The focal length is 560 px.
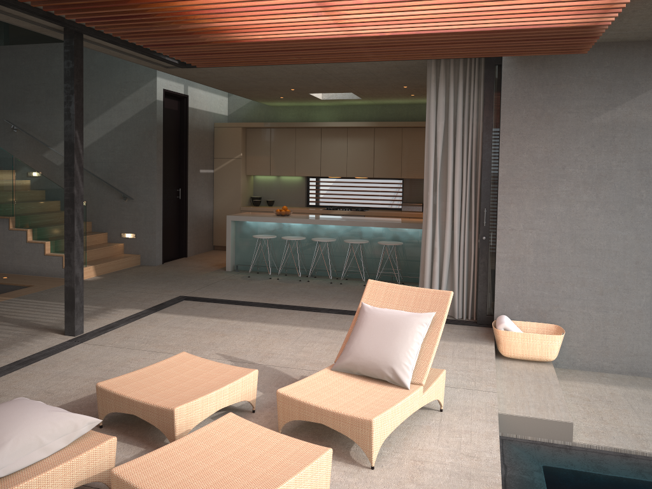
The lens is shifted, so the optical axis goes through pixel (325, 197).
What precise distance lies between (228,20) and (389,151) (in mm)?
6619

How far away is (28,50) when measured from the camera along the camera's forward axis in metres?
9.97

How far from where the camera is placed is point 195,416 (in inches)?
131

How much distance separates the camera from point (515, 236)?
19.0 feet

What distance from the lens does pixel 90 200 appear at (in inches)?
383

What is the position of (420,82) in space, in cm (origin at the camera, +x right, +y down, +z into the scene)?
(137, -166, 816)

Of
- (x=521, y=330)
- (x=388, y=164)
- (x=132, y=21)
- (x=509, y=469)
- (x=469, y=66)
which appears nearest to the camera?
(x=509, y=469)

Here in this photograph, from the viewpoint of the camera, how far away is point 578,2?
12.1 feet

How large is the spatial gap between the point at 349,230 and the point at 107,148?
440 centimetres

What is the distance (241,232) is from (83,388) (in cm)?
505

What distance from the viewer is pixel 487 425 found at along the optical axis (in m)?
3.72

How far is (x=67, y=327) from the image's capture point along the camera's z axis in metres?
5.45

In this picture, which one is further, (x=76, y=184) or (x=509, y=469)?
(x=76, y=184)

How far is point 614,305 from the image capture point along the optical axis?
5569 millimetres

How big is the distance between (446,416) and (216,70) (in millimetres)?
5325

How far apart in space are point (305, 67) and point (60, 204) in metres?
4.22

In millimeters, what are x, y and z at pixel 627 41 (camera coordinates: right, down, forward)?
(2918, -1506, 5446)

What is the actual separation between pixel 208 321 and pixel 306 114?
615 centimetres

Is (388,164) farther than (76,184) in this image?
Yes

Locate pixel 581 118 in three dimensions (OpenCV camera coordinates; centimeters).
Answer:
(254, -78, 558)

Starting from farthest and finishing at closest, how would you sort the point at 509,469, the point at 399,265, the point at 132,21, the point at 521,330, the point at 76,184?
the point at 399,265 > the point at 521,330 > the point at 76,184 > the point at 132,21 > the point at 509,469

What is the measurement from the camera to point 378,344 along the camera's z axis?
3.81m

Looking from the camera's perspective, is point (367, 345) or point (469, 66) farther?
point (469, 66)
